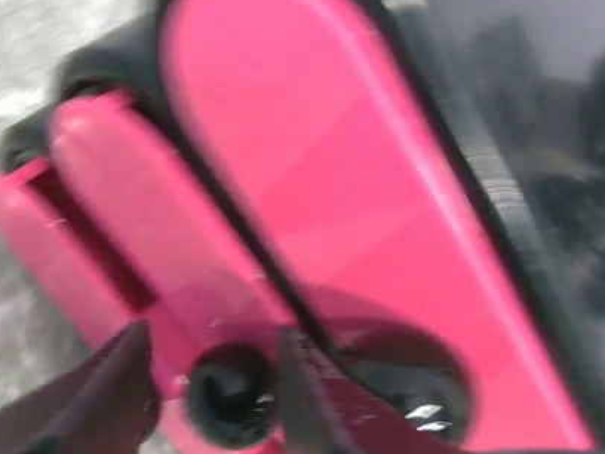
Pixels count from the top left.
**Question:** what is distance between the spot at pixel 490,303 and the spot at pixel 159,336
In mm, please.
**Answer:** 111

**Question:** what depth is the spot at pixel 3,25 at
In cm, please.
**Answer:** 22.9

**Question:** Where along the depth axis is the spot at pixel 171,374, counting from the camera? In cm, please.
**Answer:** 18.7

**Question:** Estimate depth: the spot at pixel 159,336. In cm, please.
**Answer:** 18.2

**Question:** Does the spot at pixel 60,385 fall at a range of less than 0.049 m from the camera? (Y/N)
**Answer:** N

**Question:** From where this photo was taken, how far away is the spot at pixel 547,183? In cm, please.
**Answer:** 10.7

